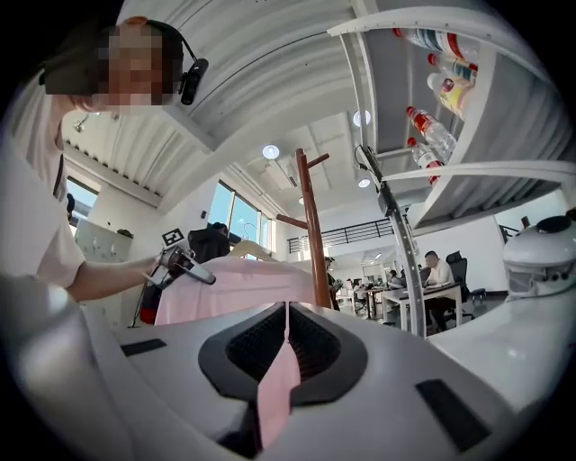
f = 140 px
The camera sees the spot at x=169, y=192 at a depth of 183 cm.
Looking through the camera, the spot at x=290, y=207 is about 632 cm away.
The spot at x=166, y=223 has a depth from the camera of 223 cm.
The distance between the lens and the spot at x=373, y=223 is 540 cm.
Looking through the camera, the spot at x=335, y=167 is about 475 cm away.
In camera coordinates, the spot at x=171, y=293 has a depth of 25 cm.
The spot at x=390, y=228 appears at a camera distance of 510 cm.
